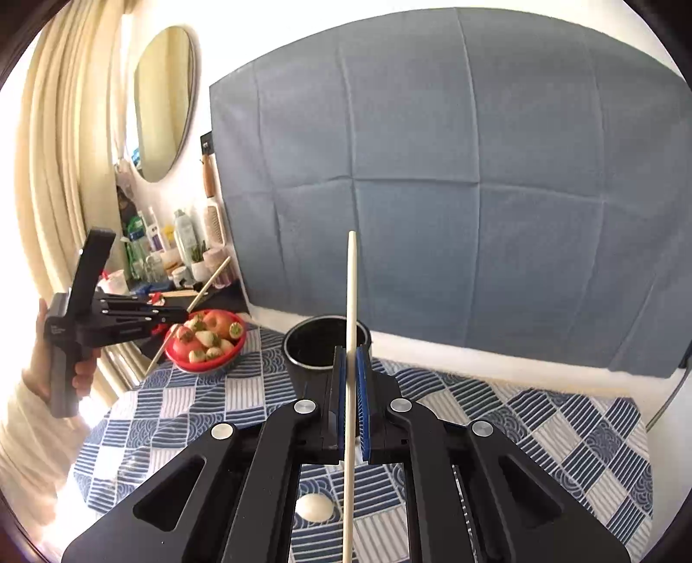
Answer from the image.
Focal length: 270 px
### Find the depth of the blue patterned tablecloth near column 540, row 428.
approx. 11.0 in

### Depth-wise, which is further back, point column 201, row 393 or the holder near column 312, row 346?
point column 201, row 393

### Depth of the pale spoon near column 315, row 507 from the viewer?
approx. 9.3 in

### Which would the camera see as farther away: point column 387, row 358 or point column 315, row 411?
point column 387, row 358

